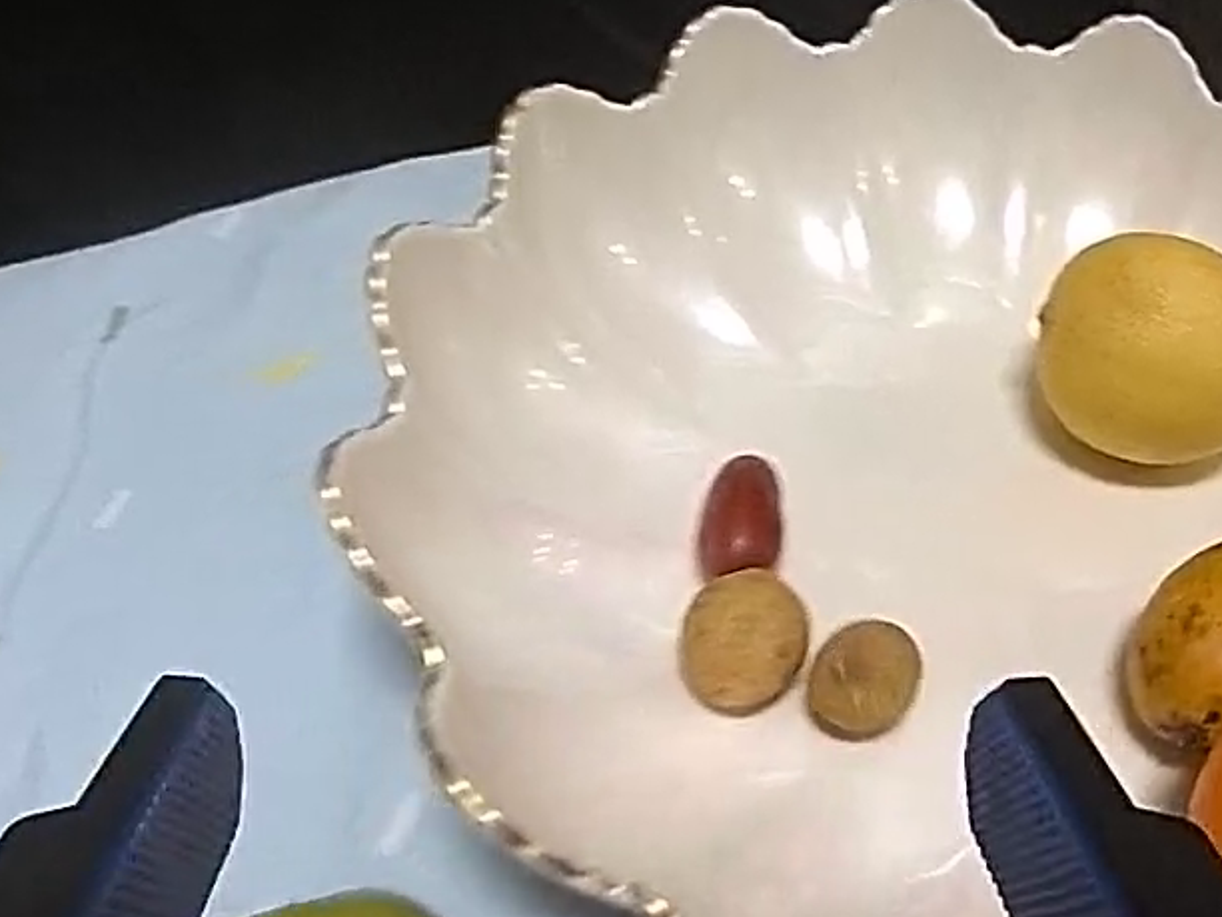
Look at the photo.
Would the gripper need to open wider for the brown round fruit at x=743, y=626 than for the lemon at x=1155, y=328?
no
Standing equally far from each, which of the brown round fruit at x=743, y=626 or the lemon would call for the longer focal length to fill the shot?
the brown round fruit
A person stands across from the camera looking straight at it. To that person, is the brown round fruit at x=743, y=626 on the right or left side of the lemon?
right
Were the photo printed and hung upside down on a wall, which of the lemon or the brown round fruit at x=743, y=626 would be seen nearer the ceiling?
the brown round fruit
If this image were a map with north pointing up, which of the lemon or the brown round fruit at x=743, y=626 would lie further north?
the lemon
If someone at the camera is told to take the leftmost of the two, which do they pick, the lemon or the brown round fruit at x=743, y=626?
the brown round fruit
